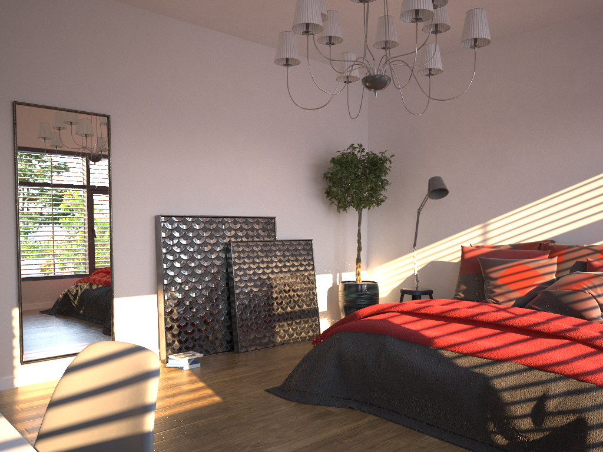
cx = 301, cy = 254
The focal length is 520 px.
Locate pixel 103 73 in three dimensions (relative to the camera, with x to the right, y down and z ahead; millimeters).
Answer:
(-1536, -1411, 4054)

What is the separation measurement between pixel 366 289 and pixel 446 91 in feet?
7.24

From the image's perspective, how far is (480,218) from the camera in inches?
203

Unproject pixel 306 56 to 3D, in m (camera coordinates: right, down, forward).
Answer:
(0.05, -2.06, 5.41)

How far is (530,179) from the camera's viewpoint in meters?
4.78

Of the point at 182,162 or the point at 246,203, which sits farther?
the point at 246,203

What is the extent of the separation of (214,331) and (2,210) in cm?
194

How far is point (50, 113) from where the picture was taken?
12.4ft

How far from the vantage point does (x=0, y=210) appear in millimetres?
3612

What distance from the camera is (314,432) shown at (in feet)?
9.48

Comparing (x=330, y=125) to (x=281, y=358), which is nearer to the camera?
(x=281, y=358)

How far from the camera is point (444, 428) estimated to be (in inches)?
112

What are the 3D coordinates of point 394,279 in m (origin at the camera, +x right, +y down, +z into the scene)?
(1.06, 0.28, 5.97)

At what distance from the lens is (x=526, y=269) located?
414cm

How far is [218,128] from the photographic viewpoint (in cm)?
478

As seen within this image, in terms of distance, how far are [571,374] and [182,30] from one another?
3.95 meters

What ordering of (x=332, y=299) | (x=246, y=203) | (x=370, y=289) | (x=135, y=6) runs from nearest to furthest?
1. (x=135, y=6)
2. (x=246, y=203)
3. (x=370, y=289)
4. (x=332, y=299)

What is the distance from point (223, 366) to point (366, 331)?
1.43 meters

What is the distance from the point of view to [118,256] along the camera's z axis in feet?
13.7

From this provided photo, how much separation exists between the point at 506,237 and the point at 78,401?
4527 mm

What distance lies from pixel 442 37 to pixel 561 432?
3795mm

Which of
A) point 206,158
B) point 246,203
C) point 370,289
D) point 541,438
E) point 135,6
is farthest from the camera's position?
point 370,289

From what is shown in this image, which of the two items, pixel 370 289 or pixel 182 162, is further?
pixel 370 289
